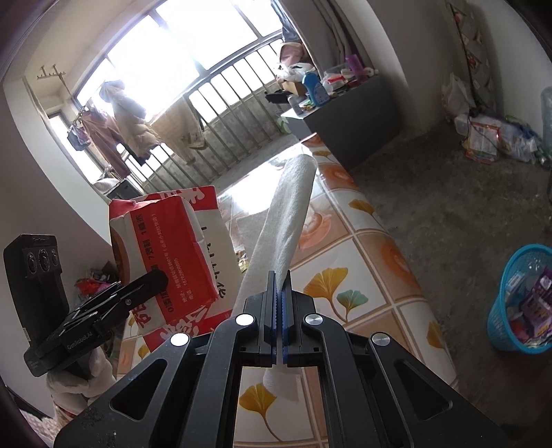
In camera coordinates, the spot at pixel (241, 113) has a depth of 205.1 centimeters.
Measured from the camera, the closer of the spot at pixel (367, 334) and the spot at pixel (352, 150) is the spot at pixel (367, 334).
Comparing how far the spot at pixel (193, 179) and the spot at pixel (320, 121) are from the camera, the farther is the spot at pixel (193, 179).
